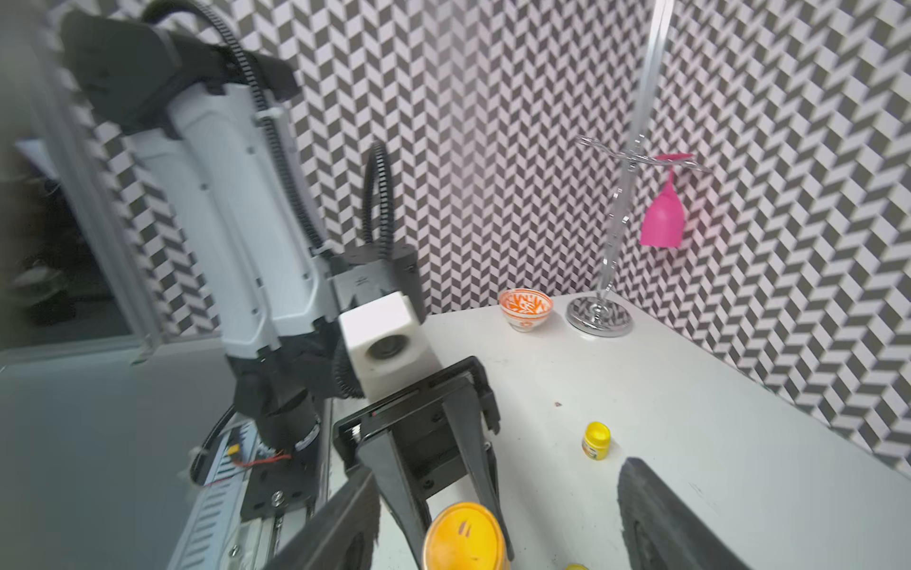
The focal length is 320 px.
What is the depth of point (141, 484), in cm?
35.3
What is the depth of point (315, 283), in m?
0.288
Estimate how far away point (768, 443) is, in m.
0.481
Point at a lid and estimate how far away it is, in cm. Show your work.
Location: (463, 536)
Edges: (425, 536), (503, 536)
Apparent size = 503 − 425 = 78 px
True size ≈ 3.1 cm
Depth = focal length × true size ÷ apparent size = 320 × 3.1 ÷ 78 = 12.7 cm
